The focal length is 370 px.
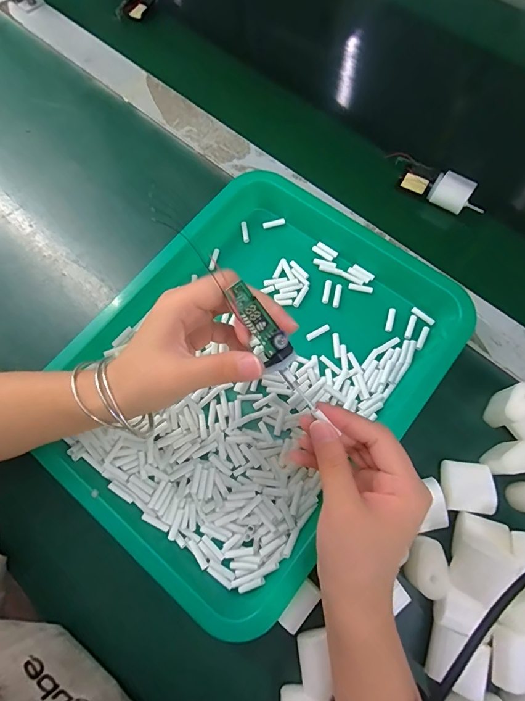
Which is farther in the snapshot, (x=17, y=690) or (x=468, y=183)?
(x=468, y=183)

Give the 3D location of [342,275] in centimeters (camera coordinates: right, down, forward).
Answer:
(7.7, -7.2, 36.1)

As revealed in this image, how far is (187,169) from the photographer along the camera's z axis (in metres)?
0.415

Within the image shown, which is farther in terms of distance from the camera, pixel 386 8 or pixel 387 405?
pixel 386 8

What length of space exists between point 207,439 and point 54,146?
388mm

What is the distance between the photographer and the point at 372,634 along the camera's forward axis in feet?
0.669

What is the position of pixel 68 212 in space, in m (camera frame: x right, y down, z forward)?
(-0.209, -0.148, 0.404)

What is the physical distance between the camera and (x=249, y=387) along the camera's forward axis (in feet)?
1.079

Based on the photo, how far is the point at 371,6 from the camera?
803 millimetres

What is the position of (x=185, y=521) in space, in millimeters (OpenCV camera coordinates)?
(-61, 133, 293)

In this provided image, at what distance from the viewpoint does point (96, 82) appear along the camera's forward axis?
46.2cm

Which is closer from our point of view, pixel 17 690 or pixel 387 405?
pixel 17 690

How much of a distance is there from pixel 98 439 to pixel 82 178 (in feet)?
0.977

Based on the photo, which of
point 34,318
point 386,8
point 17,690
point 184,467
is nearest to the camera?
point 17,690

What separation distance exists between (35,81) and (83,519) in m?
0.523

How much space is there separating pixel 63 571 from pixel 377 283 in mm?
378

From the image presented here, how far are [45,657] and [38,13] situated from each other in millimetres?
727

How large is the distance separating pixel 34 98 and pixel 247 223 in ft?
1.091

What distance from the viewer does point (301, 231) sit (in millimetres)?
382

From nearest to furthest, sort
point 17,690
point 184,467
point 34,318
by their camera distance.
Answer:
1. point 17,690
2. point 184,467
3. point 34,318

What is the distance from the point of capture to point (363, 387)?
1.063 feet

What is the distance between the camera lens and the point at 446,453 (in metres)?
0.312

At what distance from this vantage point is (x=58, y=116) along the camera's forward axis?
0.450 m
